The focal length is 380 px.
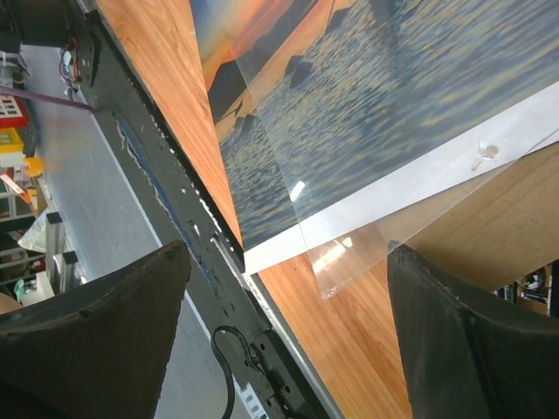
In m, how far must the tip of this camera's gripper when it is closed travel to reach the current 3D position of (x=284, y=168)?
0.079

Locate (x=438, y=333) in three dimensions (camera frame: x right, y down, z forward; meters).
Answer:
(0.039, 0.030, 0.089)

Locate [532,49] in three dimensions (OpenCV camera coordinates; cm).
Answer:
(7.6, -4.8, 10.8)

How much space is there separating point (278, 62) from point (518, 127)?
0.460 feet

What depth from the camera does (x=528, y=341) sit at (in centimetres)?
5.3

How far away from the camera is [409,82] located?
0.144 m

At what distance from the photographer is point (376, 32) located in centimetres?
15.6

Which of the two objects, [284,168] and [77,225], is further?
[77,225]

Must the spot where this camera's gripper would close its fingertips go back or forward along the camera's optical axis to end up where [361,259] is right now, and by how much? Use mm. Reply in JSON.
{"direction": "forward", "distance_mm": 21}

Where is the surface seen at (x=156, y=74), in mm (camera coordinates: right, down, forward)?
(-125, -138, 389)

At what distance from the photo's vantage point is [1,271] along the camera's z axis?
14.574 feet

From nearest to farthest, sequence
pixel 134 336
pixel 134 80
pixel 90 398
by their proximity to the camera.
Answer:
pixel 90 398 < pixel 134 336 < pixel 134 80

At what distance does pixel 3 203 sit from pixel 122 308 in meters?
4.512

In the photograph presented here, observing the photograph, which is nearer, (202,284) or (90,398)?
(90,398)

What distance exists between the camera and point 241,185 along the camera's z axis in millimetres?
257

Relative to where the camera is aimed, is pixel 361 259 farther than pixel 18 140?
No

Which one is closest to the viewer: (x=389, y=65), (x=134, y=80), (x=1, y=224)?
(x=389, y=65)

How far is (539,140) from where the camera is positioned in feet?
0.354

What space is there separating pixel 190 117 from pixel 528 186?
30.1cm

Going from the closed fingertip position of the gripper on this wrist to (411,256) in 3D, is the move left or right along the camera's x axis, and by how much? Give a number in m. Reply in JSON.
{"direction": "right", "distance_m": 0.041}

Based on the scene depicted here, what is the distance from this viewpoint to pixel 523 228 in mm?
113

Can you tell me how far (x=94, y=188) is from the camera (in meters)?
0.621

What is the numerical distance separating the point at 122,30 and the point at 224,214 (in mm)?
257

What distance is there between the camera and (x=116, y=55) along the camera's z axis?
0.458 m

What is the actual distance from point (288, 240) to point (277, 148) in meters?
0.054

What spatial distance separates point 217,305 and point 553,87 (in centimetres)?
34.2

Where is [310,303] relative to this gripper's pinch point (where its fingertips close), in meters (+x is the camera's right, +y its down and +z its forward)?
(0.022, 0.053, 0.131)
